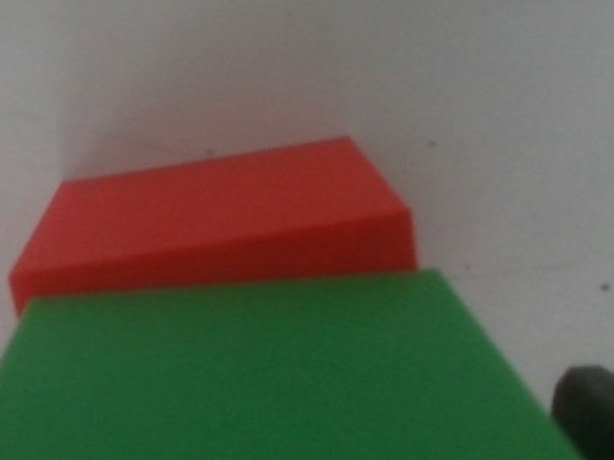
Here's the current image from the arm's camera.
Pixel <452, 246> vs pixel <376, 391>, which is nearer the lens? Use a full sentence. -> Checking pixel <452, 246> against pixel <376, 391>, the one with less depth is pixel <376, 391>.
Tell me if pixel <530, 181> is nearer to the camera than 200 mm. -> yes
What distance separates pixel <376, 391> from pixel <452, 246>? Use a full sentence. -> Pixel <376, 391> and pixel <452, 246> are 73 mm apart.
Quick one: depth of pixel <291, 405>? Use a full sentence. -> From the lens, pixel <291, 405> is about 99 mm away.
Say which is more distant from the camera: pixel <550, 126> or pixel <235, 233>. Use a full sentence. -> Looking at pixel <550, 126> and pixel <235, 233>, the one further back is pixel <550, 126>.
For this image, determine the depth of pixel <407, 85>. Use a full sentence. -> The distance between the camera and pixel <407, 85> comes out to 166 mm.
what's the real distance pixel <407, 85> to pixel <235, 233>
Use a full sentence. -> The real-world distance between pixel <407, 85> and pixel <235, 233> is approximately 49 mm.
